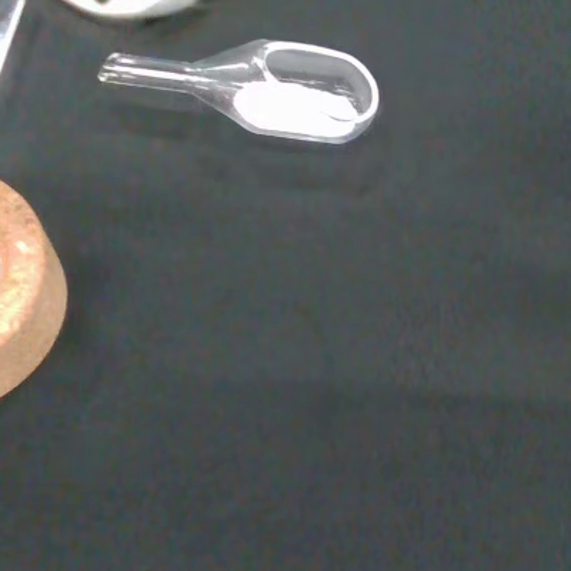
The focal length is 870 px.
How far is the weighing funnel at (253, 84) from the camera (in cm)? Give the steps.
Real size ≈ 11.2 cm
Endpoints: (105, 60), (378, 105)
Size in pixels = √((378 − 105)² + (105 − 60)²) = 277 px
Depth = focal length × real size / size in pixels = 870 × 11.2 / 277 = 35.2 cm
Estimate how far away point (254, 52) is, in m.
0.338
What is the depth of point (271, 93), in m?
0.340
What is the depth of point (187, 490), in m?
0.280
